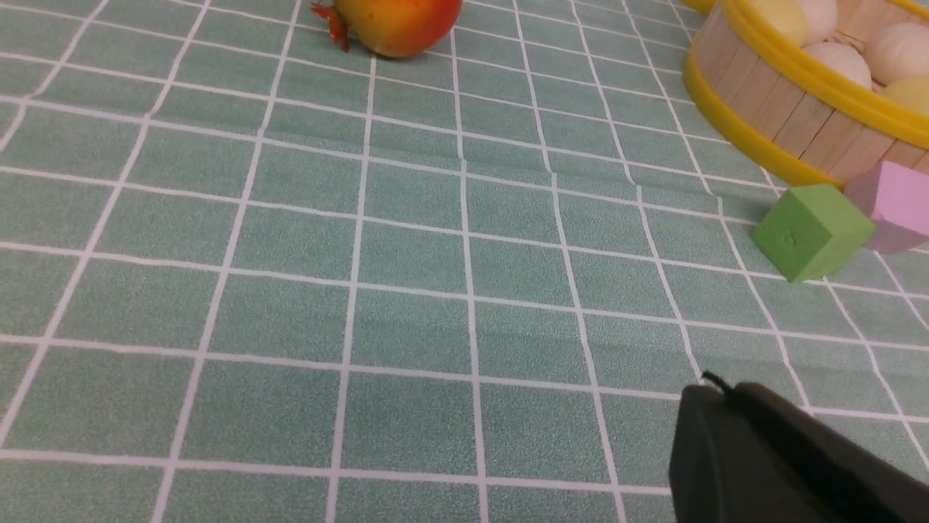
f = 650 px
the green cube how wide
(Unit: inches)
1.9 inches
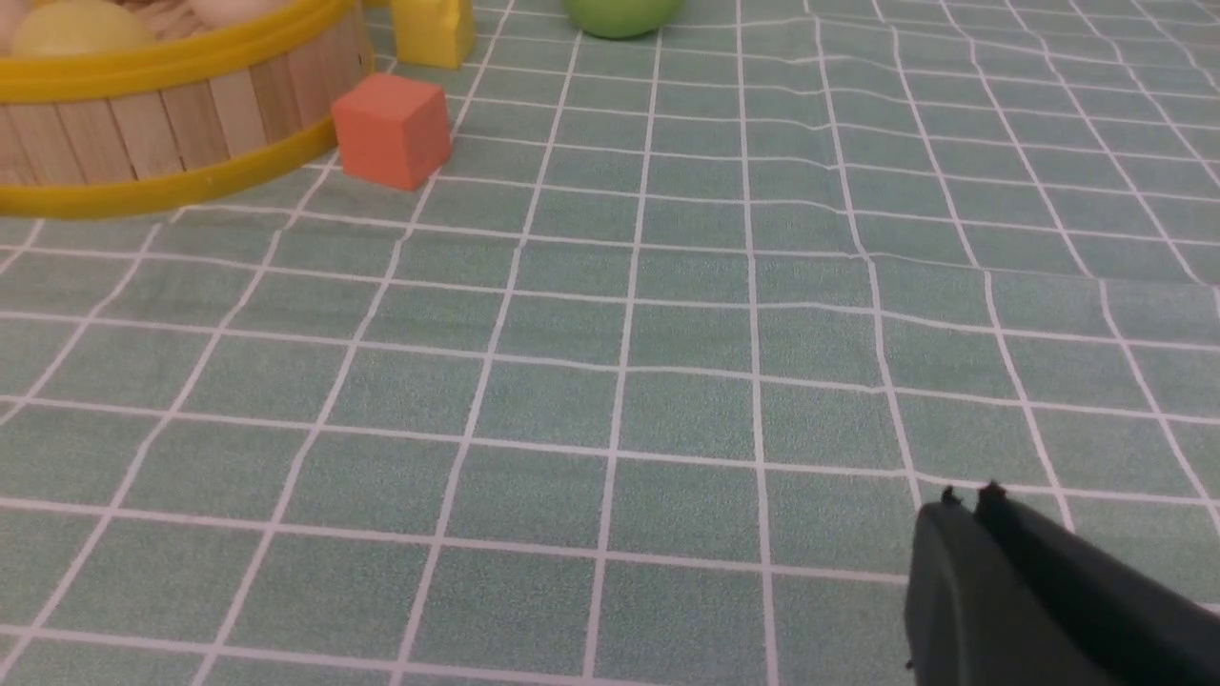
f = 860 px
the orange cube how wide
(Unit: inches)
2.1 inches
